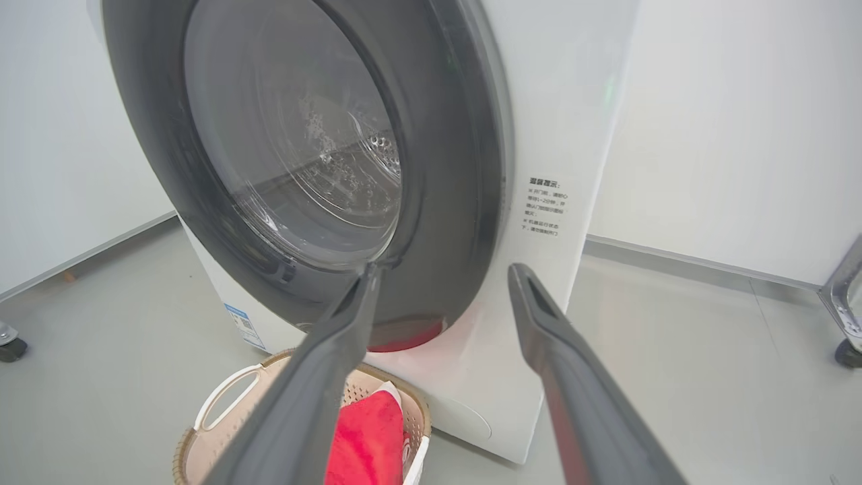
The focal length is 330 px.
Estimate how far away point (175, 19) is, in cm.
30.1
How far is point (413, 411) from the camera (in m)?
0.426
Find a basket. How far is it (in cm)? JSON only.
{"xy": [205, 440], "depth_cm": 39.4}
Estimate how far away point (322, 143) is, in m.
0.360
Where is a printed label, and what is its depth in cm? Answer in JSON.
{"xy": [543, 209], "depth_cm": 24.9}
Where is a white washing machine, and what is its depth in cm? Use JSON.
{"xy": [408, 100], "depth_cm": 21.7}
